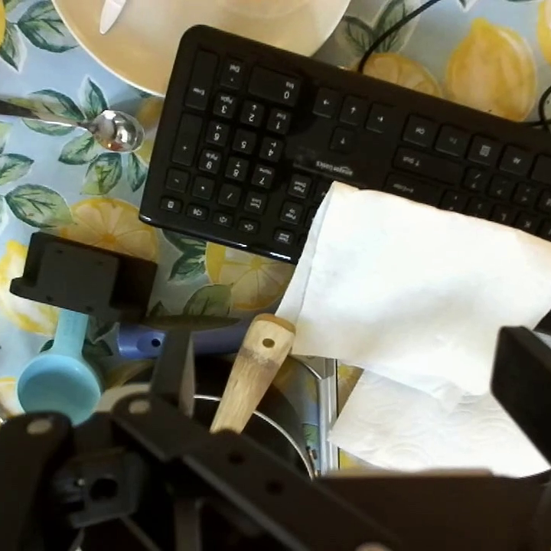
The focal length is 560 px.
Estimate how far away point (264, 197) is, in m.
0.389
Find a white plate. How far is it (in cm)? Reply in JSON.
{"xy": [290, 24], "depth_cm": 38.9}
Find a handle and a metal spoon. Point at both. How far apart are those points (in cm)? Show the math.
Handle: pixel (266, 345), depth ~ 33.7 cm
Metal spoon: pixel (117, 131), depth ~ 40.3 cm
Offset in the image plane ~ 17.9 cm
Depth offset = 40.3 - 33.7 = 6.6 cm
Total distance = sqrt(offset in the image plane**2 + depth offset**2) = sqrt(17.9**2 + 6.6**2) = 19.1 cm
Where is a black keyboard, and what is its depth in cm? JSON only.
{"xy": [280, 125], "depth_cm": 37.5}
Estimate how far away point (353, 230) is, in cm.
38.4
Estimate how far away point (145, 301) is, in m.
0.449
